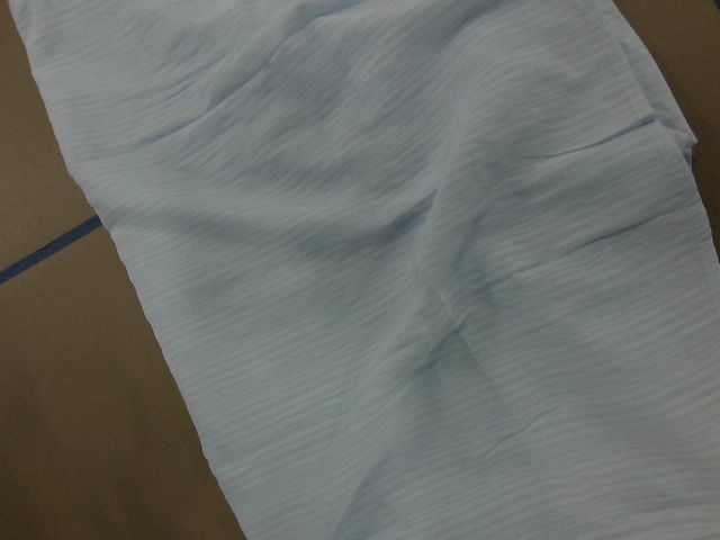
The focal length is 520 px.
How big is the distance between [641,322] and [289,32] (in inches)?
11.36

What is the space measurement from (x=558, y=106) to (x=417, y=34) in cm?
9.9

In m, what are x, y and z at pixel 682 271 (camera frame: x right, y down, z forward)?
(0.177, 0.002, 0.287)

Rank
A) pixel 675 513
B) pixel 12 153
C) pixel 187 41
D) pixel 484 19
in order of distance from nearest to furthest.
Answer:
pixel 675 513, pixel 484 19, pixel 187 41, pixel 12 153

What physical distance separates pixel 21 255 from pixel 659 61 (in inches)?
18.73

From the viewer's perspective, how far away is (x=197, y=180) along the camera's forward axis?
0.371 m

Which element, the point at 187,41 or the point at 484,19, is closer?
the point at 484,19

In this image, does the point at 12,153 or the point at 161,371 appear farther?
the point at 12,153

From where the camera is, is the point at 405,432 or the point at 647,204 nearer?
the point at 647,204

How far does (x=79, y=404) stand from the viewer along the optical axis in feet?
1.327

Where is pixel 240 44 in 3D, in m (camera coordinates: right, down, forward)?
(-0.085, -0.157, 0.364)

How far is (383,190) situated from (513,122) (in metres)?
0.089

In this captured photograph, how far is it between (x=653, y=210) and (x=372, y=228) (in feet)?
0.531

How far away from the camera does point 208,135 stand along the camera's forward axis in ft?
1.214

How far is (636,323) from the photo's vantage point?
0.291m

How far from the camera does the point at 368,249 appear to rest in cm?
33.7

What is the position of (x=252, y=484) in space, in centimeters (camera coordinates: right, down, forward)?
(-7.2, 14.4, 34.6)

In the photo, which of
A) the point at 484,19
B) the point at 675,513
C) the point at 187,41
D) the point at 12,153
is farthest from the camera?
the point at 12,153

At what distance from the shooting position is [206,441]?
35.7cm

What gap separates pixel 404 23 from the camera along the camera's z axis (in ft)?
1.084

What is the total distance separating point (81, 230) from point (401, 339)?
268 mm

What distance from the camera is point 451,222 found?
1.042ft

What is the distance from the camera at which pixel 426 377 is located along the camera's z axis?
0.319 meters
